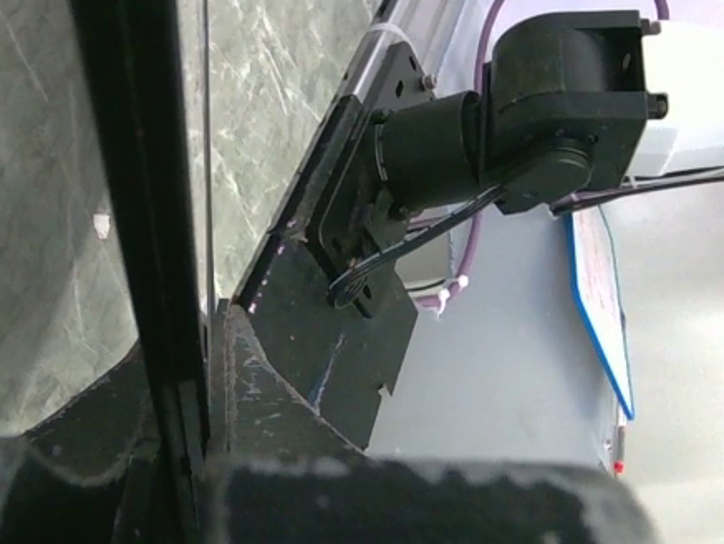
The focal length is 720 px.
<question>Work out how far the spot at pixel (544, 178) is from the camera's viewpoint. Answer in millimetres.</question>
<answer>Close to 369 mm.</answer>
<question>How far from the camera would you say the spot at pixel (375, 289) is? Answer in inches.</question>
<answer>It's roughly 16.4 in from the lens.</answer>
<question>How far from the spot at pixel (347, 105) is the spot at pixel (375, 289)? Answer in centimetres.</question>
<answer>11.0 cm or so.</answer>
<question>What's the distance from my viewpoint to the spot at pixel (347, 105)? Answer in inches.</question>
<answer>Its depth is about 16.7 in.</answer>
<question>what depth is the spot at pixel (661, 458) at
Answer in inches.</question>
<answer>About 54.0 in from the camera.</answer>
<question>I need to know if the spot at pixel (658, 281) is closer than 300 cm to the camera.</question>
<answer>yes</answer>
